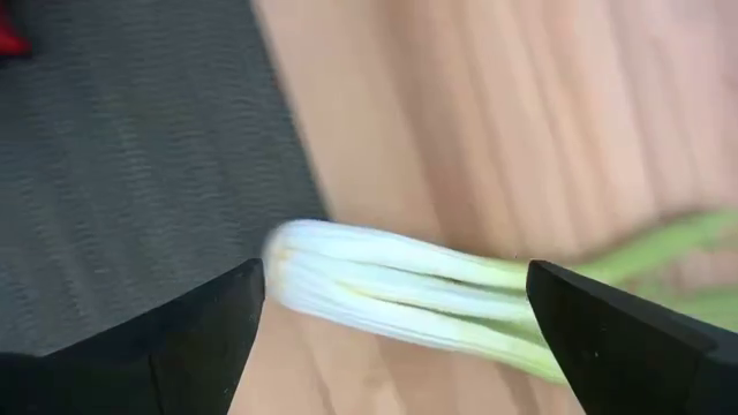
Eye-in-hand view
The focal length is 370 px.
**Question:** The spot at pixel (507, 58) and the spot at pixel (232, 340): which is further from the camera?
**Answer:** spot at pixel (507, 58)

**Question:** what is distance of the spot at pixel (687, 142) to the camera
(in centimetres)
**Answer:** 25.2

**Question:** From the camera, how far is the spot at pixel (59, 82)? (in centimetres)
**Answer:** 23.9

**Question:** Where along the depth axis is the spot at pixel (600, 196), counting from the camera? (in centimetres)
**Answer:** 25.5

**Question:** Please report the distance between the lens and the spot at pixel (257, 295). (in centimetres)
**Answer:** 10.0

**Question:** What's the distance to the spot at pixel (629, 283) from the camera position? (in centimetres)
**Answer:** 24.9

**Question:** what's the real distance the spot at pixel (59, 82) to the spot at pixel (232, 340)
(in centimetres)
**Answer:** 25.4

